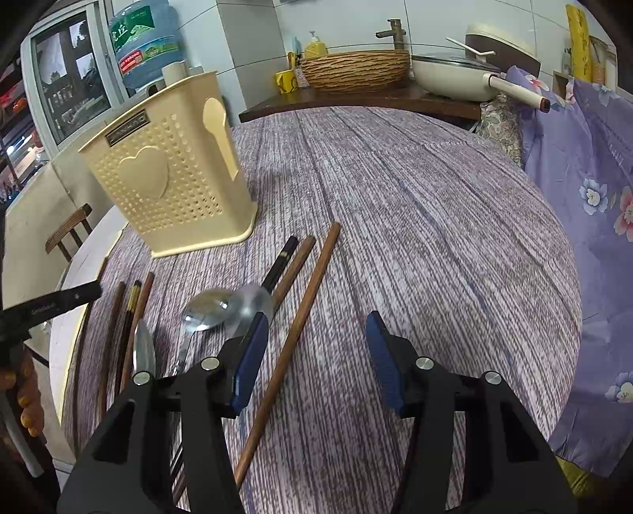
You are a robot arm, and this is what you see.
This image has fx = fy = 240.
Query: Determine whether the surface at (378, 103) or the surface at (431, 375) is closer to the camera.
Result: The surface at (431, 375).
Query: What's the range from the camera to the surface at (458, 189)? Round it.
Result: 23 cm.
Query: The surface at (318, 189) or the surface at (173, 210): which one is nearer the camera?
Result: The surface at (173, 210).
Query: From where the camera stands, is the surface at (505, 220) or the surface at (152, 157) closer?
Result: The surface at (152, 157).
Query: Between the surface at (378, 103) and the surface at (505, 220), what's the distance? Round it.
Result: 55 cm.
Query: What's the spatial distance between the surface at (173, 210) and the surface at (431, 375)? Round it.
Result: 23 cm.
